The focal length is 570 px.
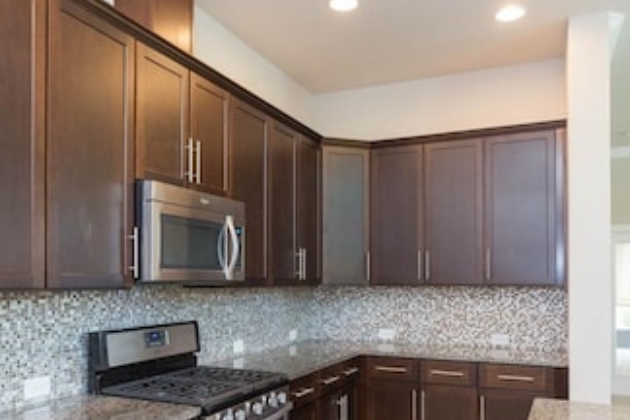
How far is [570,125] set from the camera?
364 cm

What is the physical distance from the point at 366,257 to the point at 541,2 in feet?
6.67

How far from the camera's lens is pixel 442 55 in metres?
4.28

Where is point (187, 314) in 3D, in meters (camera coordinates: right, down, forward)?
(-0.75, 0.61, 3.21)

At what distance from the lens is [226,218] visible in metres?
2.83

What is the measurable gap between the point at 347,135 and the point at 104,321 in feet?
9.91

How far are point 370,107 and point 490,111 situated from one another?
0.99m

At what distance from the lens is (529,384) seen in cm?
362

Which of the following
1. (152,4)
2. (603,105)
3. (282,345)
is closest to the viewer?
(152,4)

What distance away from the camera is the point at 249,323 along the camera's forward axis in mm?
3907

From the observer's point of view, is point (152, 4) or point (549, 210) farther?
point (549, 210)

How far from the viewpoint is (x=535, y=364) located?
3607 millimetres

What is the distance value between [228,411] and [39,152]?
125 cm

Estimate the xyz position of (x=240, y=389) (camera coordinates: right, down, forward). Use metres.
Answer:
(-0.34, 0.80, 2.42)

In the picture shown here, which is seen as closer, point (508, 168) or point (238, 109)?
point (238, 109)

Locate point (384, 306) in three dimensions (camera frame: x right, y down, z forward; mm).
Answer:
(567, 823, 4728)

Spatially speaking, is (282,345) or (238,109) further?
(282,345)

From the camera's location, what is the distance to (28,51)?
6.22 ft

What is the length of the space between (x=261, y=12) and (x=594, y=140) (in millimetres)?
2140

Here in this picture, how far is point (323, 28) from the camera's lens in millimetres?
3810

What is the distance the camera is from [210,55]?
3.63 m

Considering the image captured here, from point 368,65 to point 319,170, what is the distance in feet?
2.89

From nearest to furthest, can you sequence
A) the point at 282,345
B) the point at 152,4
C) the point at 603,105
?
1. the point at 152,4
2. the point at 603,105
3. the point at 282,345
